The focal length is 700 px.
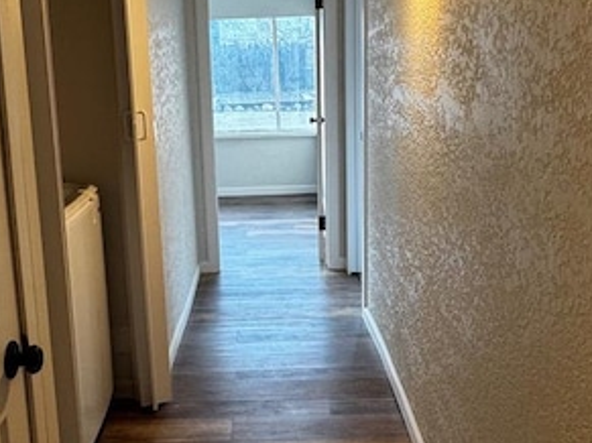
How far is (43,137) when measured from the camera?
1.54 meters

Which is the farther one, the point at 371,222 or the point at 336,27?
the point at 336,27

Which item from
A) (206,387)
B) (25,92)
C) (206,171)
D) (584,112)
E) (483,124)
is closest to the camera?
(584,112)

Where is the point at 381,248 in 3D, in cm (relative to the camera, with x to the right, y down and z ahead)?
(39, 12, 332)

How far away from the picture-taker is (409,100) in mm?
2516

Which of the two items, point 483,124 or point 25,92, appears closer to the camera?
point 25,92

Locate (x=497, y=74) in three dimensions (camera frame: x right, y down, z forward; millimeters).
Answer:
(437, -324, 1543)

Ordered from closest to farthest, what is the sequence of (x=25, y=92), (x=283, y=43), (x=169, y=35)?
1. (x=25, y=92)
2. (x=169, y=35)
3. (x=283, y=43)

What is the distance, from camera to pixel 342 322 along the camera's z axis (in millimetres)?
3821

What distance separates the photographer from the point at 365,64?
11.6 ft

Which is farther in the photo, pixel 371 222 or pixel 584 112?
pixel 371 222

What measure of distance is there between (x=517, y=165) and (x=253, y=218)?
4900 mm

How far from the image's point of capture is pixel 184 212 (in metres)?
4.06

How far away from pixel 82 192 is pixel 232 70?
470 centimetres

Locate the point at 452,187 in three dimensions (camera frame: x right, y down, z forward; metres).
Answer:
(0.43, -0.10, 1.98)

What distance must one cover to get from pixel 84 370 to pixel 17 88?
1389 millimetres

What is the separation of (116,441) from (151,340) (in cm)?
40

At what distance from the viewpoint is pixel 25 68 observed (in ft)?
4.62

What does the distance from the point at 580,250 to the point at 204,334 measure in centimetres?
276

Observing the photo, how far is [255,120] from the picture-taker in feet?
23.6

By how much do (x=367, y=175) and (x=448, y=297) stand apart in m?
1.64

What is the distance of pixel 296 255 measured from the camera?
5102 mm

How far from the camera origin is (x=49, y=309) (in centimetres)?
163
